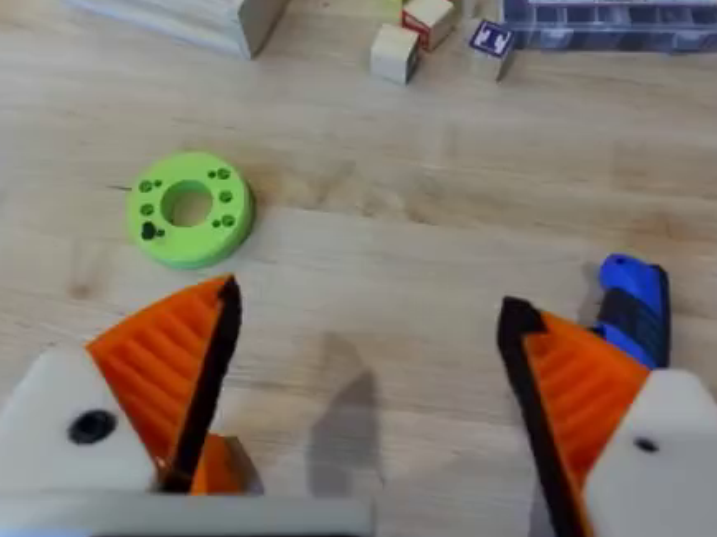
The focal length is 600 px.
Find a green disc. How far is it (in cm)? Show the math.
Location: (193, 246)
Edge pixels: (148, 252), (232, 169)
Span in pixels = √((232 - 148)² + (252 - 169)²) = 118 px
True span ≈ 8.6 cm
Depth = focal length × true span / span in pixels = 600 × 8.6 / 118 = 43.7 cm
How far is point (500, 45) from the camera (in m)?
0.460
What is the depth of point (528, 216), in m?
0.445
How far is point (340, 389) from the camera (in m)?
0.407
